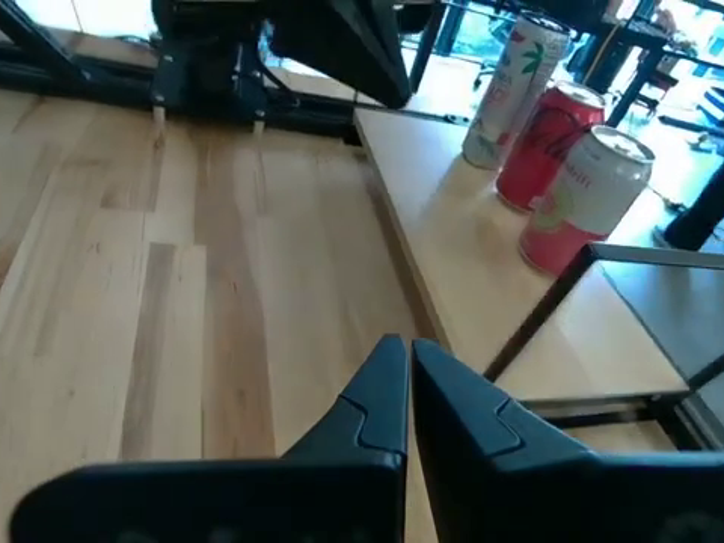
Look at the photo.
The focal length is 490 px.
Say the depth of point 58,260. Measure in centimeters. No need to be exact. ~36 centimeters
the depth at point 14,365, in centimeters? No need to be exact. ~30 centimeters
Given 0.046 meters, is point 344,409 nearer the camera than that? nope
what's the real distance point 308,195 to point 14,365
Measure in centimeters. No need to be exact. ~30 centimeters
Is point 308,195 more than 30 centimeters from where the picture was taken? yep
